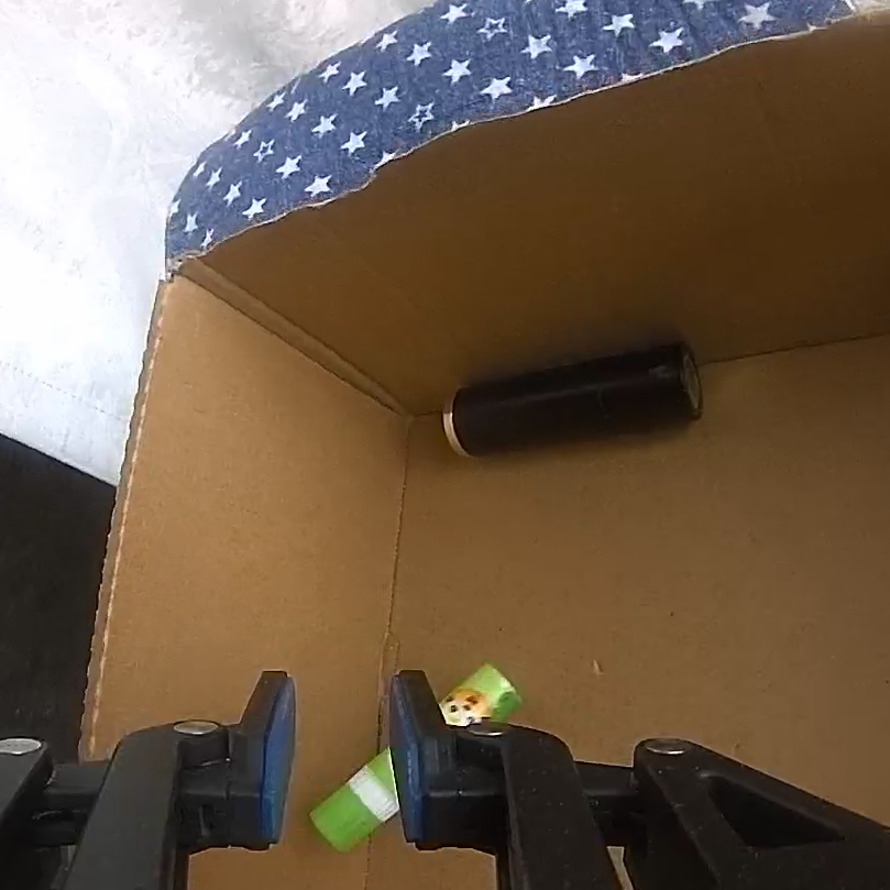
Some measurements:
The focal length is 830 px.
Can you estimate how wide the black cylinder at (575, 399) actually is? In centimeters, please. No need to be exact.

2

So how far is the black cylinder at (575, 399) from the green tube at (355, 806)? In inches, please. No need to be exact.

5

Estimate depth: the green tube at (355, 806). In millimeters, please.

213

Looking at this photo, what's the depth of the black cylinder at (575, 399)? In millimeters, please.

220

